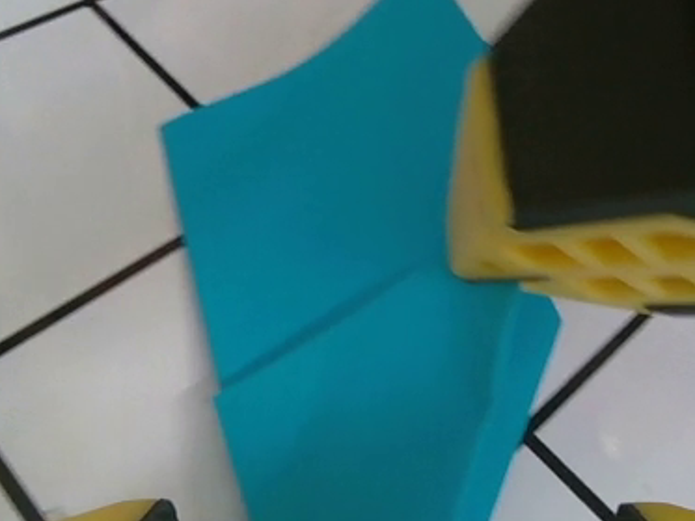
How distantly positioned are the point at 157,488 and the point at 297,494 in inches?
1.26

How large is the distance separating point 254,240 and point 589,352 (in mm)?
97

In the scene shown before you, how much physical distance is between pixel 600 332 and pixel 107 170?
0.15 metres

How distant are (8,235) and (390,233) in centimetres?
10.2

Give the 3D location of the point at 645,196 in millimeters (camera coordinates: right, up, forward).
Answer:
(38, 8, 91)

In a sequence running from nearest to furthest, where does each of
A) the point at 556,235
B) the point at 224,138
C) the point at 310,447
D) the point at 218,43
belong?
1. the point at 556,235
2. the point at 310,447
3. the point at 224,138
4. the point at 218,43

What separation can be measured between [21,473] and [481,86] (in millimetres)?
130

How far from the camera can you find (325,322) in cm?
18.7

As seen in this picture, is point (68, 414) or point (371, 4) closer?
point (68, 414)

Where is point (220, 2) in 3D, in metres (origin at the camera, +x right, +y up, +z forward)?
(-0.044, 0.090, 0.261)

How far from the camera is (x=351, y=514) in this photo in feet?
0.53

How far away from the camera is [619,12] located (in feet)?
0.34

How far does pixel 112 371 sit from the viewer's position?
183 millimetres

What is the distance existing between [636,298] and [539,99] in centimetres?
4.5

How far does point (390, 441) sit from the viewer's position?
0.546 feet

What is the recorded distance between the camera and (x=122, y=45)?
0.801ft

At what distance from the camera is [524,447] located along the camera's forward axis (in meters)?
0.18

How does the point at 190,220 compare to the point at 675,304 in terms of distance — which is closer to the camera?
the point at 675,304

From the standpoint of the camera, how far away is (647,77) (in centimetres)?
9.6

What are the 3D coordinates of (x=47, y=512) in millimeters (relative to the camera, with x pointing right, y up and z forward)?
(-65, -55, 163)

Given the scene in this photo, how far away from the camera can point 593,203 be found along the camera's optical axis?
0.10 metres

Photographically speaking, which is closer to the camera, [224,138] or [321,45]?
[224,138]

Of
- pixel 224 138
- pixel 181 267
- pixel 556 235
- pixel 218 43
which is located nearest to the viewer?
pixel 556 235
